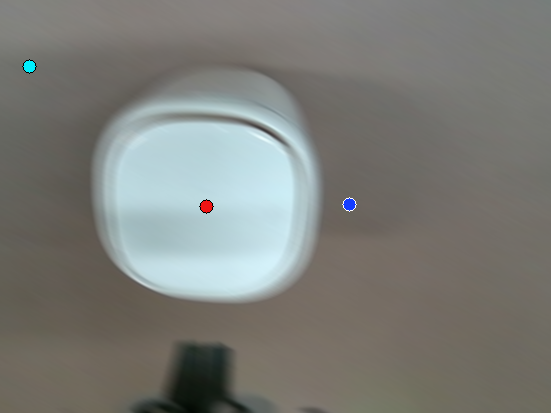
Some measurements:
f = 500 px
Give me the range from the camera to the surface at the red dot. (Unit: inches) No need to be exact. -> Close to 12 inches.
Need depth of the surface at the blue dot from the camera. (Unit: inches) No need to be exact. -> The depth is 18 inches.
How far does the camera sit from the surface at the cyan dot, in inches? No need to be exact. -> That's 16 inches.
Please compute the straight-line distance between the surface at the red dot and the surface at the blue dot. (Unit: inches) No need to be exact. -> It comes to 7 inches.
